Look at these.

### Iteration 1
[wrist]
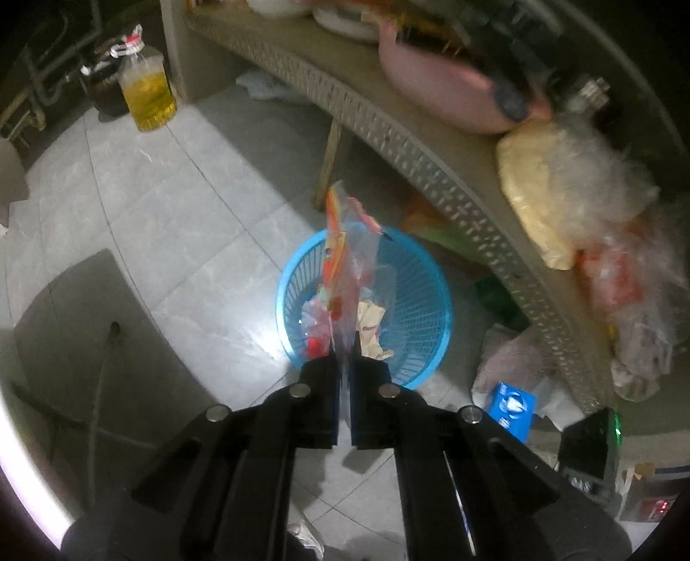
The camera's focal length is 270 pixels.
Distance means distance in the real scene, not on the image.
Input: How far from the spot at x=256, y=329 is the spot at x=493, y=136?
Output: As the crow flies, the spot at x=493, y=136 to the spot at x=256, y=329 is 53.7 centimetres.
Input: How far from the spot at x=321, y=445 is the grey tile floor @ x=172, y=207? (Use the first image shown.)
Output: The segment joining the grey tile floor @ x=172, y=207 and the spot at x=321, y=445 has a length of 67.1 centimetres.
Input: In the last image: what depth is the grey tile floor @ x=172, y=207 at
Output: Relative to the camera, the grey tile floor @ x=172, y=207 sits at a depth of 53.7 centimetres.

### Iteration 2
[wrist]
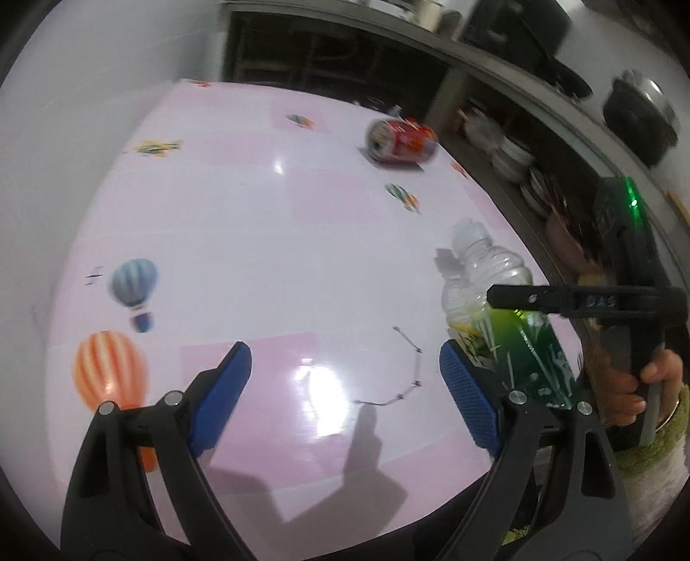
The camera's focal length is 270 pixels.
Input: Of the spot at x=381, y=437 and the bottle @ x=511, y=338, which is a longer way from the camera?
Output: Between the bottle @ x=511, y=338 and the spot at x=381, y=437, the one that lies farther from the camera is the bottle @ x=511, y=338.
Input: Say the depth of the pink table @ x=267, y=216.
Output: The z-distance from the camera to the pink table @ x=267, y=216 is 22.2 centimetres.
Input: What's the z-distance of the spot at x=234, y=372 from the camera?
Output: The depth at the spot at x=234, y=372 is 9.2 centimetres.

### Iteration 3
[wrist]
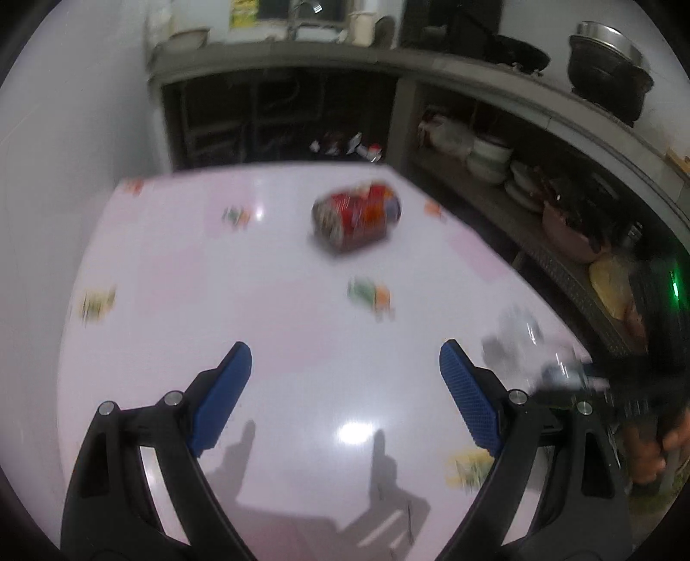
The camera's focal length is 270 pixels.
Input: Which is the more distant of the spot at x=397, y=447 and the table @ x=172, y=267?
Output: Depth comparison of the spot at x=397, y=447 and the table @ x=172, y=267: the farther is the table @ x=172, y=267.
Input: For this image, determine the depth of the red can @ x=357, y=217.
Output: Measured from the camera, the red can @ x=357, y=217 is 26.3 centimetres away.
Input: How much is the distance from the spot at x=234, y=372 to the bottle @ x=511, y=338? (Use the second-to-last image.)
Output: The real-world distance between the spot at x=234, y=372 and the bottle @ x=511, y=338 is approximately 18.2 centimetres.
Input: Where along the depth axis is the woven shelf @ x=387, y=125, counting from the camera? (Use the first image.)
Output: The distance from the camera to the woven shelf @ x=387, y=125 is 27.0 centimetres.
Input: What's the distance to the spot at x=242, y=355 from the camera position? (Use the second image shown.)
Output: From the lens, the spot at x=242, y=355 is about 10.2 centimetres away.
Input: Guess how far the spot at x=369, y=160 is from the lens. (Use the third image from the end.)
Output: The depth of the spot at x=369, y=160 is 67.8 centimetres.
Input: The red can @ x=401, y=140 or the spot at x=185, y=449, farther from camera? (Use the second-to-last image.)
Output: Of the red can @ x=401, y=140 and the spot at x=185, y=449, the more distant from the viewpoint is the red can @ x=401, y=140.
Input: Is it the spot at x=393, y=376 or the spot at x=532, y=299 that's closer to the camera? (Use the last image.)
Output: Weighing the spot at x=393, y=376 against the spot at x=532, y=299 for camera distance, the nearer is the spot at x=393, y=376.
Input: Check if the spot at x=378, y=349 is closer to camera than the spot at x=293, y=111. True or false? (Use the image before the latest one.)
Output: true
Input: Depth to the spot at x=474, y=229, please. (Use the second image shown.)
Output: The estimated depth of the spot at x=474, y=229 from the camera is 22.5 centimetres.
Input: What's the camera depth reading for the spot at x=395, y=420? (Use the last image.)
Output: From the lens, the spot at x=395, y=420 is about 17.4 centimetres away.
